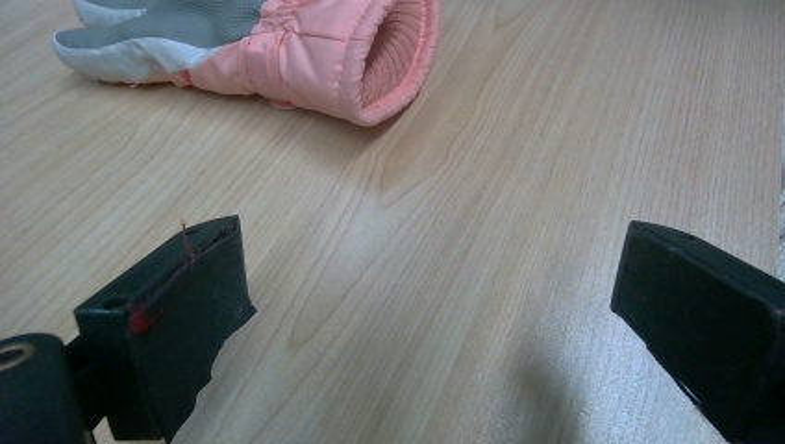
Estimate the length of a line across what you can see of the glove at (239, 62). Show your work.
True size ≈ 18.5 cm
Edges: (65, 62), (430, 62)
Size in pixels = 430 − 65 = 365 px
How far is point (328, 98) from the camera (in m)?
0.156
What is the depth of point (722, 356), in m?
0.065
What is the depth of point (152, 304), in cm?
6.3
